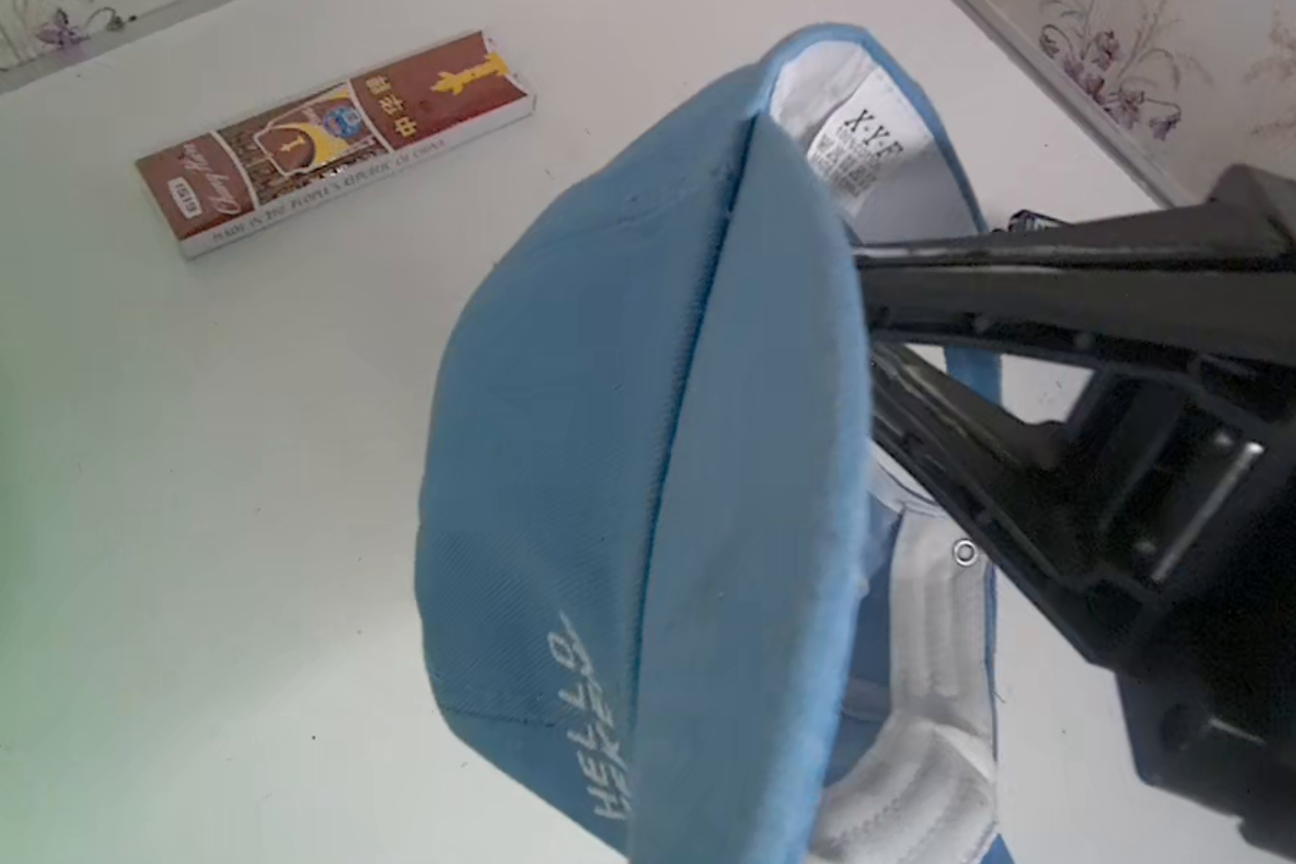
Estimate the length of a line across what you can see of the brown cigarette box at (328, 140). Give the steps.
Actual span ≈ 18.3 cm
Edge pixels: (162, 209), (508, 67)
Span in the image = √((508 − 162)² + (209 − 67)²) = 374 px
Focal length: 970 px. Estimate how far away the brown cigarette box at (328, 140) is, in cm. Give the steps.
Depth = focal length × actual span ÷ span in the image = 970 × 18.3 ÷ 374 = 47.5 cm
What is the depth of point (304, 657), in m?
0.390
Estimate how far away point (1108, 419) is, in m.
0.162
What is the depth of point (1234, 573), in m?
0.148
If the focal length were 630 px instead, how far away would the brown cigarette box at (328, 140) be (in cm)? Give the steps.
Depth = focal length × actual span ÷ span in the image = 630 × 18.3 ÷ 374 = 30.8 cm
